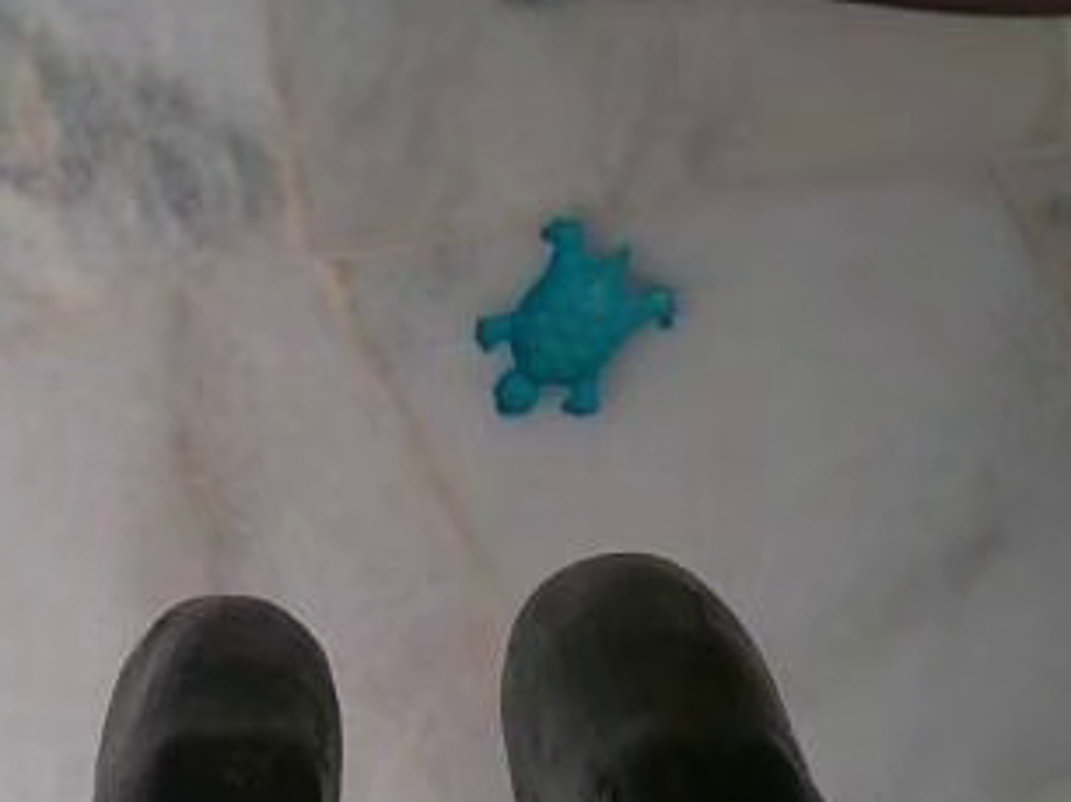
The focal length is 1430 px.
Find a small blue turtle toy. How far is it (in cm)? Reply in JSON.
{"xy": [582, 306], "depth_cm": 66.3}
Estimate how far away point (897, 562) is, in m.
0.650
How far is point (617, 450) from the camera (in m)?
0.662
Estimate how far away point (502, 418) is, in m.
0.667
